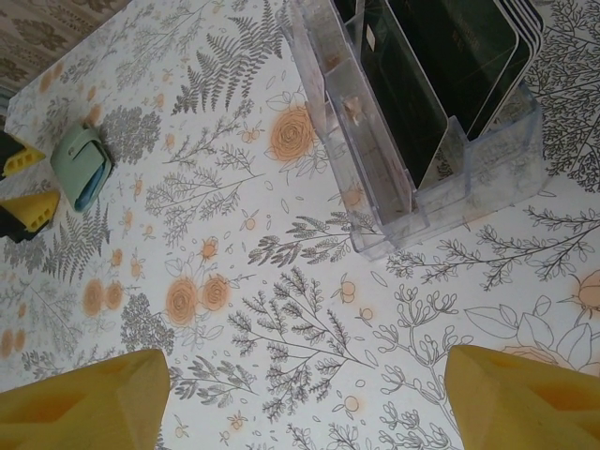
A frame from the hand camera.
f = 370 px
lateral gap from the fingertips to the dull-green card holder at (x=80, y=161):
Left by 26.2 centimeters.
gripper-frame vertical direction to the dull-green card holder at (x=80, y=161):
Down.
